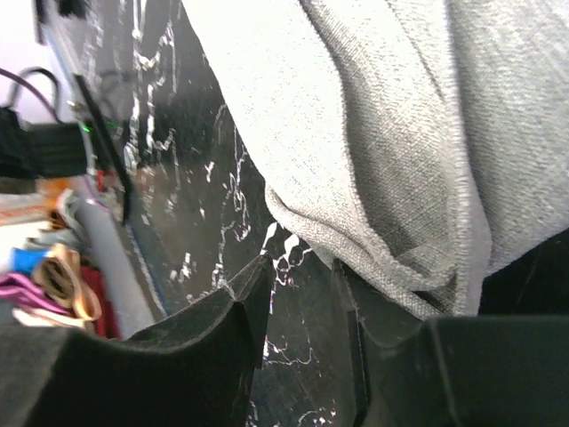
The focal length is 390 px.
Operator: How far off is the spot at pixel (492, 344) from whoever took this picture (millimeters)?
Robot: 31 mm.
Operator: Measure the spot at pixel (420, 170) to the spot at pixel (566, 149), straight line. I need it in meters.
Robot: 0.037 m.
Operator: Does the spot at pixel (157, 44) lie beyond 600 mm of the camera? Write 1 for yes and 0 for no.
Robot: 0
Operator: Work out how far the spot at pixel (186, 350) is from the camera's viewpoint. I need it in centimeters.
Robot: 6.1 cm.
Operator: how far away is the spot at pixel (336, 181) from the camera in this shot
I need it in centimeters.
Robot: 12.7 cm.
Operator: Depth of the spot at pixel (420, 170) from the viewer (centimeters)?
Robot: 10.8 cm.
